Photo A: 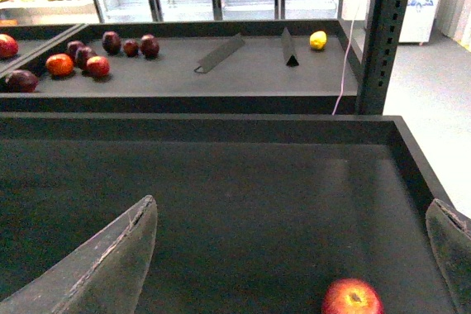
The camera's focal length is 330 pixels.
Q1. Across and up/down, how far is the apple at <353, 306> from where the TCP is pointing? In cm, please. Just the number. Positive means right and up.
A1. 10.4, -32.5

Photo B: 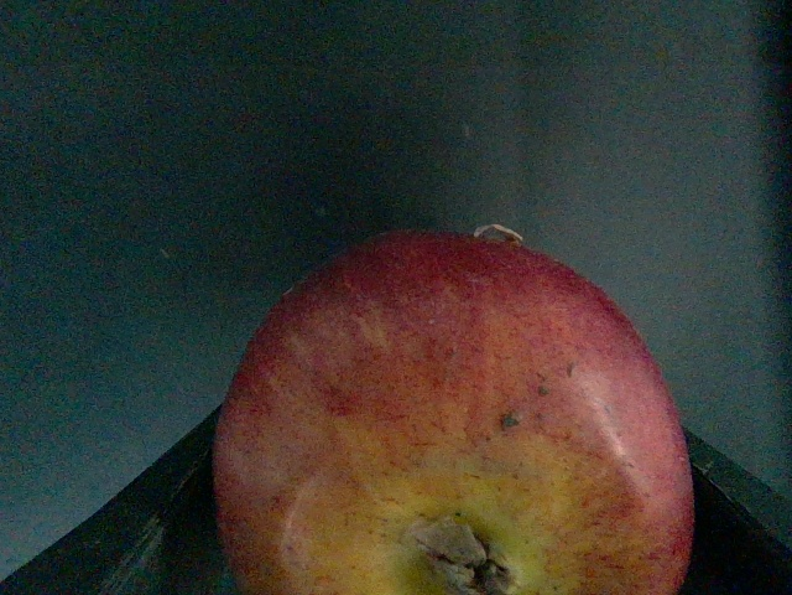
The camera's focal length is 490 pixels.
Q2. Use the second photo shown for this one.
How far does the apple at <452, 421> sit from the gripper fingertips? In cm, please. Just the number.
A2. 4.3

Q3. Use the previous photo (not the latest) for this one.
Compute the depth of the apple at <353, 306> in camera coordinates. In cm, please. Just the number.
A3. 41.4

